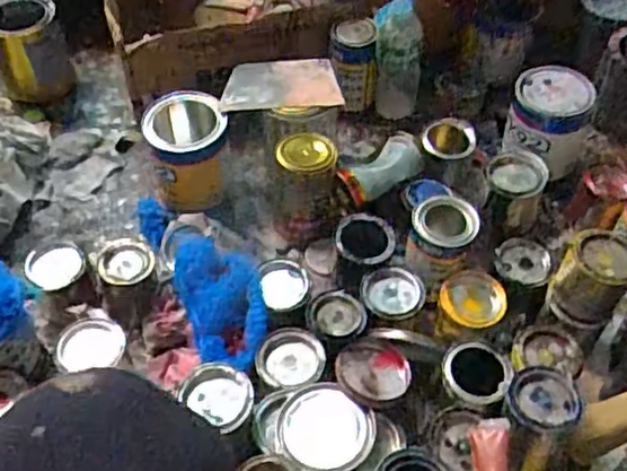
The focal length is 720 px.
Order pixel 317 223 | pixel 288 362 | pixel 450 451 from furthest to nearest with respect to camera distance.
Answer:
1. pixel 317 223
2. pixel 288 362
3. pixel 450 451

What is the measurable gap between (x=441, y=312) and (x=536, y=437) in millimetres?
178

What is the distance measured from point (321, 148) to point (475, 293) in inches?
9.77

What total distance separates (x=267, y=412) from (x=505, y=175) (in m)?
0.39

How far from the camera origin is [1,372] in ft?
2.50

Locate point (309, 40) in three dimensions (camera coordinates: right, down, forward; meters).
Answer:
(-0.006, -0.299, 1.090)

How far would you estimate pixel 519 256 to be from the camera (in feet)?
2.80

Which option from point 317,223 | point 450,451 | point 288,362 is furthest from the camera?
point 317,223

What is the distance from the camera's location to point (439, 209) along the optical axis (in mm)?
832

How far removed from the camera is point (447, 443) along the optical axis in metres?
0.71

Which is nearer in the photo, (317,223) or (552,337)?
(552,337)

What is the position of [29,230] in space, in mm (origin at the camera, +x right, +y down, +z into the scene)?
(-375, -6, 949)

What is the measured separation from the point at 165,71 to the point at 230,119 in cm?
22.4

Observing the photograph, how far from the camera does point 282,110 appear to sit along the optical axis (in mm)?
902

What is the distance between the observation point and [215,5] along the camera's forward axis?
1.24 meters

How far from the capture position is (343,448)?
27.39 inches

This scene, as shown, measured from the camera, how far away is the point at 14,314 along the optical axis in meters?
0.71

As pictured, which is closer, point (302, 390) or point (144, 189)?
point (302, 390)

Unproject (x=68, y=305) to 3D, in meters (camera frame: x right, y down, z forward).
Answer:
(-0.279, 0.080, 0.819)

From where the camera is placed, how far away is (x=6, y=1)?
1062 mm

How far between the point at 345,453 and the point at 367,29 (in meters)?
0.56

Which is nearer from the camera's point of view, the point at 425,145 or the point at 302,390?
the point at 302,390

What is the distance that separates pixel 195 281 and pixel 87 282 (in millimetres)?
124
